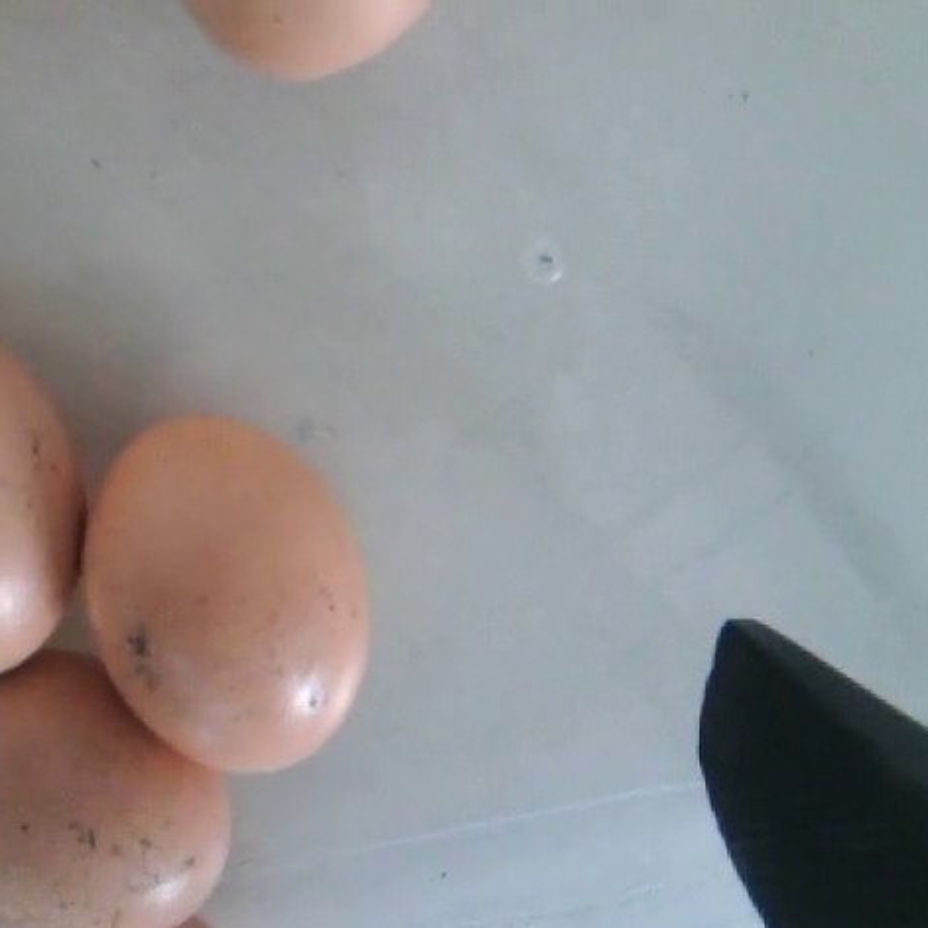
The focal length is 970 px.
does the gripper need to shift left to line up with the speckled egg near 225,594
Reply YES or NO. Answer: YES
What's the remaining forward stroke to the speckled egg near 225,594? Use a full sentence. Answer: Counting only the direction the gripper points, the speckled egg near 225,594 is ahead of the jaw tips by 0.015 meters.
